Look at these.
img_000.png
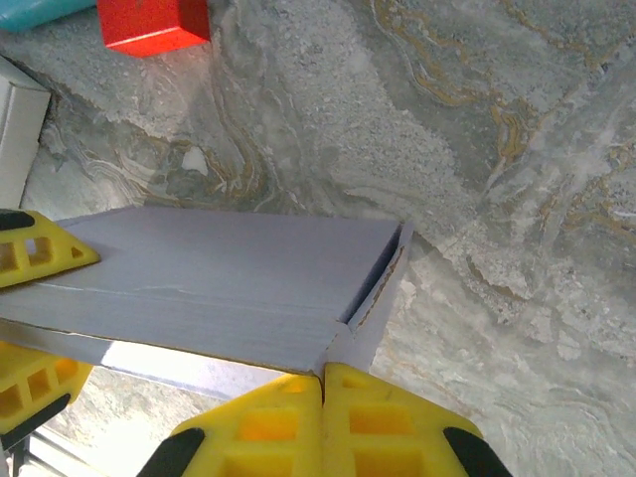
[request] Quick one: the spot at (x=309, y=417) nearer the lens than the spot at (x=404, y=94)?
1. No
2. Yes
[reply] 2
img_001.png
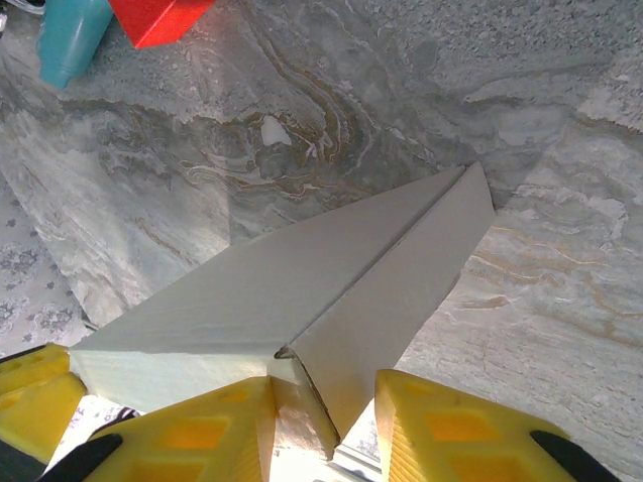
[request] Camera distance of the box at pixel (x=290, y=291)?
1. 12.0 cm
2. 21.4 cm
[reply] 1
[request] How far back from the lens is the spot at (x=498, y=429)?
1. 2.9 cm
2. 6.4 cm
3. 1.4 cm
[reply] 2
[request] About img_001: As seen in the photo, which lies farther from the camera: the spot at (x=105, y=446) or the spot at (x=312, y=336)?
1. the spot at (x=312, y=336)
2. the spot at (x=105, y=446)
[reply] 1
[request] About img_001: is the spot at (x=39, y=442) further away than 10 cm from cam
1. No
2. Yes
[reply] 2
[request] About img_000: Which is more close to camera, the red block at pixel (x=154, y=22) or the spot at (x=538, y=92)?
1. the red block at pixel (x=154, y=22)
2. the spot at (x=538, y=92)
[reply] 2
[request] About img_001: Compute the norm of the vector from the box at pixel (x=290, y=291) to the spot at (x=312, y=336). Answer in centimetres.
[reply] 3.2 cm
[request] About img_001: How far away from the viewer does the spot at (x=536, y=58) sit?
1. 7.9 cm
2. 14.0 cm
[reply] 2
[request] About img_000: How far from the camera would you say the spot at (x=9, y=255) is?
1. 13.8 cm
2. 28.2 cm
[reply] 1
